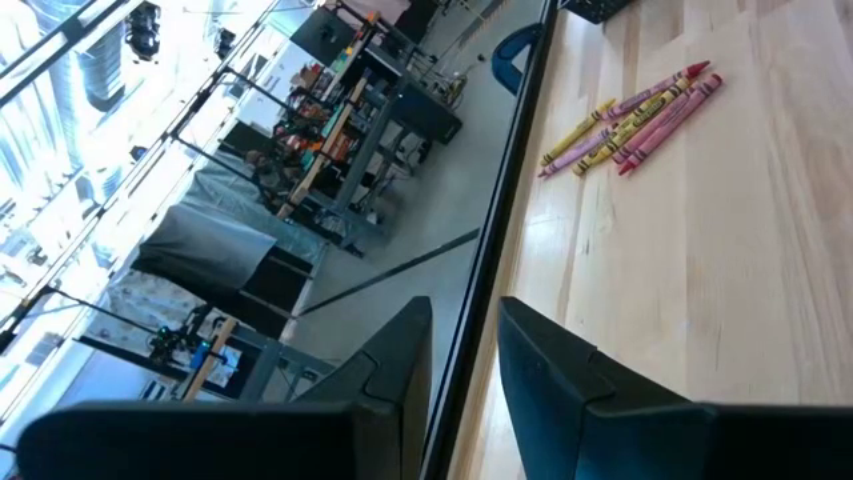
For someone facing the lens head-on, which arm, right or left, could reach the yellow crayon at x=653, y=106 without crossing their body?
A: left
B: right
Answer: A: left
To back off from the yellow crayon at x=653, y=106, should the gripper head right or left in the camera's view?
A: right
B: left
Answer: B: left
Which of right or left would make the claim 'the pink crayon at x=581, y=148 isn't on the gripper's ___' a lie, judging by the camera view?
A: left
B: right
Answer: B: right
